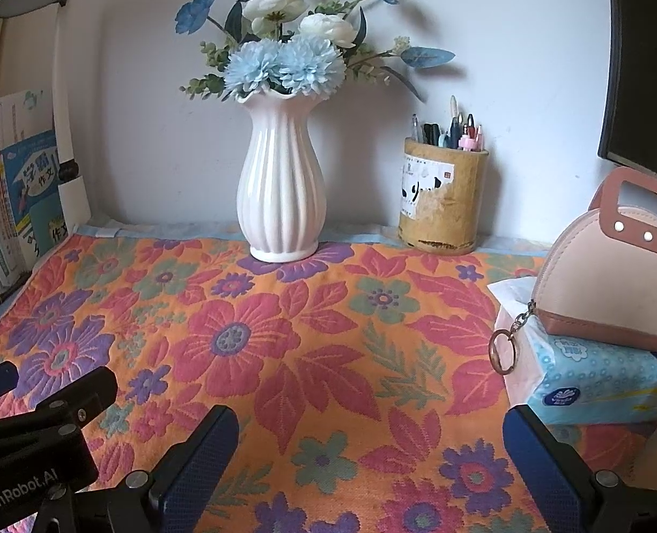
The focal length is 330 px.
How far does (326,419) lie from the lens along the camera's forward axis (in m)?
0.17

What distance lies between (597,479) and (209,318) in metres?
0.27

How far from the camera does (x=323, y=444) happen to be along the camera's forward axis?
156mm

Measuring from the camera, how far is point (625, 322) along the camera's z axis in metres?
0.13

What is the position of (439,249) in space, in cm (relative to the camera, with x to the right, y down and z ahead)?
(12.0, -2.1, 34.8)

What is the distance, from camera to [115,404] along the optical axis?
0.18 metres

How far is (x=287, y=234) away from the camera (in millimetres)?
315

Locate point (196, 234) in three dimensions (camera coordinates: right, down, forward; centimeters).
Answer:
(-17.2, -4.6, 40.6)

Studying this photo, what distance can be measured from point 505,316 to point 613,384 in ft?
0.28

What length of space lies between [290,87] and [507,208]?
32.2cm

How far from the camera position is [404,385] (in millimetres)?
192

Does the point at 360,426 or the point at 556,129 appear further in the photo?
the point at 556,129

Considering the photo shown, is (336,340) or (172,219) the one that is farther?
(172,219)

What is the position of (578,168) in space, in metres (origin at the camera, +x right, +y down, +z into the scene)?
(0.341, -0.155, 0.353)

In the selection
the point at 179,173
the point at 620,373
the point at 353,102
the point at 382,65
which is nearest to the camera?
the point at 620,373

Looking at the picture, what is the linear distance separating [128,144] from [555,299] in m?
0.55

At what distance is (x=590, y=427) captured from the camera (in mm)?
142

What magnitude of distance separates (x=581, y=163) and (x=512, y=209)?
5.20 inches

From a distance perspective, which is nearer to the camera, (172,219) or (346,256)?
(346,256)

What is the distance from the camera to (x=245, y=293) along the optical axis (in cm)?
28.7

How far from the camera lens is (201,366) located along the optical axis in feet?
0.69

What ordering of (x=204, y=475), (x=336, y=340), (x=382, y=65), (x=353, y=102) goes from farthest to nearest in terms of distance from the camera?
(x=353, y=102) > (x=382, y=65) > (x=336, y=340) > (x=204, y=475)

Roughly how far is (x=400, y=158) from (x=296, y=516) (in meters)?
0.39
